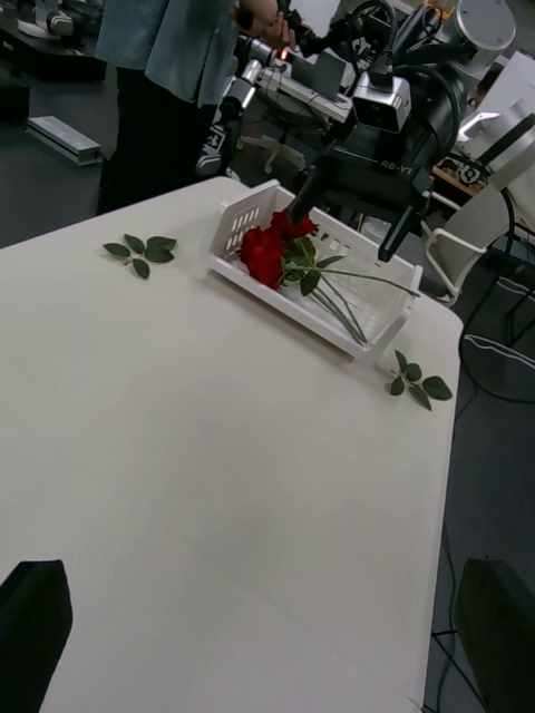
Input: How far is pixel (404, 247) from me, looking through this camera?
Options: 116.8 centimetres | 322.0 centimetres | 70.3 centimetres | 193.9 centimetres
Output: 193.9 centimetres
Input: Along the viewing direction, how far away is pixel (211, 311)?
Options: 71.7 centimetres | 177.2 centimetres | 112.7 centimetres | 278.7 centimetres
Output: 71.7 centimetres
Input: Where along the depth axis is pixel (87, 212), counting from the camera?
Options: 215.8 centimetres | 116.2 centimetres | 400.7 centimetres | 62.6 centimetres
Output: 215.8 centimetres
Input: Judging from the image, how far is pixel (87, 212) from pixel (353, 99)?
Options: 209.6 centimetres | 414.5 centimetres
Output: 209.6 centimetres
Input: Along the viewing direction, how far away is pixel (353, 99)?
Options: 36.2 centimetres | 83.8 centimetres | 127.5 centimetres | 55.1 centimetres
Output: 36.2 centimetres
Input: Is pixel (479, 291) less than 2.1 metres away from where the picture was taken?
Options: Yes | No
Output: No
